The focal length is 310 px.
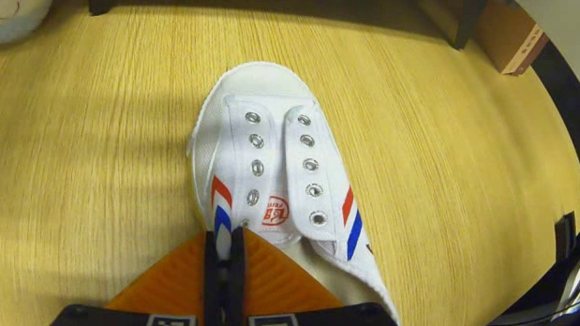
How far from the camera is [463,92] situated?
0.34 metres

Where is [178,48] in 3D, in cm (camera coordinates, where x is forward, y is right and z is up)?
(23.7, -9.9, 11.7)

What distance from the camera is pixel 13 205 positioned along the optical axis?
0.15 metres

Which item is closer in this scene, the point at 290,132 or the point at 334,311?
the point at 334,311

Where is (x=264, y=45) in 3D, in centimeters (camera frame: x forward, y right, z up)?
(26.9, -2.2, 12.8)

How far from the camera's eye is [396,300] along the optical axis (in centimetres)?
21.6

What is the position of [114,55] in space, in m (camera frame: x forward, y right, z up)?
(0.214, -0.153, 0.103)

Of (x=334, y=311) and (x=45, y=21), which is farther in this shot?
(x=45, y=21)

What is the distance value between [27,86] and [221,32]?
0.20 metres

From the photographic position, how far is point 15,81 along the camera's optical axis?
0.17 m

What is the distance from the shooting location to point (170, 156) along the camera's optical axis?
0.20m

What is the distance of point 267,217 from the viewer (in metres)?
0.17

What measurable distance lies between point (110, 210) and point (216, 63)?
0.17 m

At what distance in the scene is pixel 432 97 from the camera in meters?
0.32

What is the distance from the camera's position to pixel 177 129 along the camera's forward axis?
21.3 cm

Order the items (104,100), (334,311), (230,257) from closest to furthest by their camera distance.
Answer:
1. (334,311)
2. (230,257)
3. (104,100)

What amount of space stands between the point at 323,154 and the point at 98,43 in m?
0.23

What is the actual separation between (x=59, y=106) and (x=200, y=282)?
19.7 centimetres

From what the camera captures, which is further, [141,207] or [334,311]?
[141,207]

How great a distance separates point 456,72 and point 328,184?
31.2 cm

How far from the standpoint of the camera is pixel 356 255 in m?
0.16

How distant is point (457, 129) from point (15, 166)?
0.43 meters

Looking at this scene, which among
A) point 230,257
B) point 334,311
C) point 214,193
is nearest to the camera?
point 334,311
